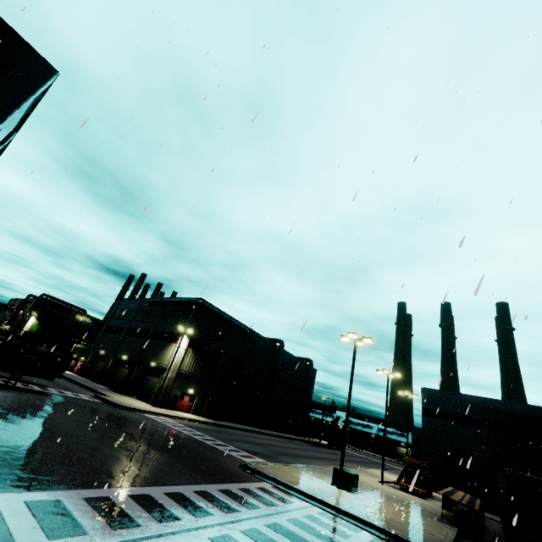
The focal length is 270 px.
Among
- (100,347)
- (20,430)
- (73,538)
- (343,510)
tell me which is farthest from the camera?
(100,347)

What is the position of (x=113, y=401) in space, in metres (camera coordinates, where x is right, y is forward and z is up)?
(-15.69, 27.06, -13.07)

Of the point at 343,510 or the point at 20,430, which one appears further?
the point at 343,510

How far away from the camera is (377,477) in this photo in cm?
2862

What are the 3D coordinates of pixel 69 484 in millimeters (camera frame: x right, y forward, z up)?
(-6030, 8125, -6411)

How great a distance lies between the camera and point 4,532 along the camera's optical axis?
5410mm

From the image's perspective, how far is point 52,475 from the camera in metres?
8.38

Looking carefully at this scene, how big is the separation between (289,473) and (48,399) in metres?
18.3

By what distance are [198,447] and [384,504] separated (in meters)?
12.3

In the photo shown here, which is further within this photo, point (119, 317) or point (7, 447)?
point (119, 317)

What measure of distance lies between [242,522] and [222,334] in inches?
1375

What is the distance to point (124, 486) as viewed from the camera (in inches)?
358

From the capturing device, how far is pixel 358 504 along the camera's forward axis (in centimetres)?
1477

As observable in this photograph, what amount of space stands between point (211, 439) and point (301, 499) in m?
12.7

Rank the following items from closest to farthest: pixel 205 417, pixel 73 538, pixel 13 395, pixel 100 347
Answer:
pixel 73 538, pixel 13 395, pixel 205 417, pixel 100 347

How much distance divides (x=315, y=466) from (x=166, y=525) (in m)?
20.1

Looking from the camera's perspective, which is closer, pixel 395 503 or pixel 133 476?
pixel 133 476

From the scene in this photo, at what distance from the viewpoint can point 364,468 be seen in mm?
33125

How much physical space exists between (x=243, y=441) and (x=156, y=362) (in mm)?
17256

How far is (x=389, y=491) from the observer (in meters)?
22.0

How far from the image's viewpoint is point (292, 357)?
59188 mm

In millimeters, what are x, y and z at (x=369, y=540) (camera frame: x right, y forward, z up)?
(3905, 10727, -10676)

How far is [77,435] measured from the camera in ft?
43.5
